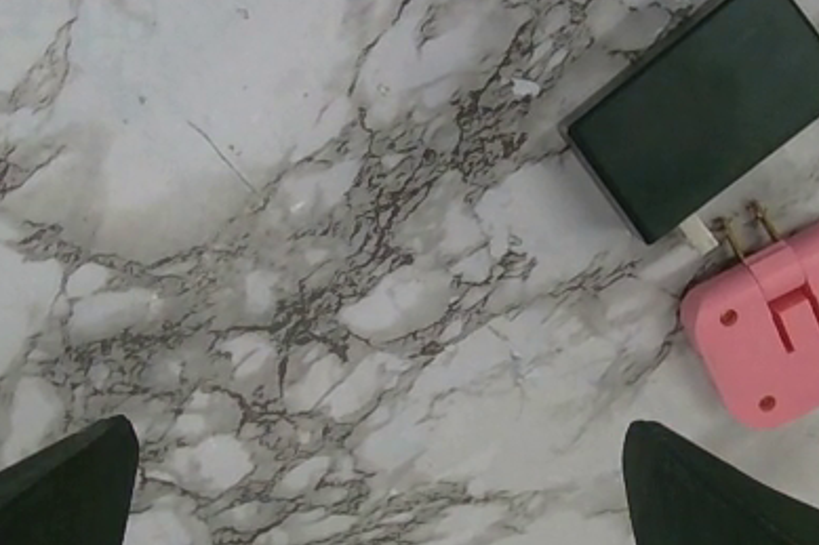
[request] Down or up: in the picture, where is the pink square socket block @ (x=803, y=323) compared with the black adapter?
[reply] Down
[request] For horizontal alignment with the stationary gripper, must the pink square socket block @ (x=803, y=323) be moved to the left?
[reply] Yes
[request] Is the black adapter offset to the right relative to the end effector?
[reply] Yes
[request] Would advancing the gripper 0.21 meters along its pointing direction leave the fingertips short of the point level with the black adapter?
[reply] No
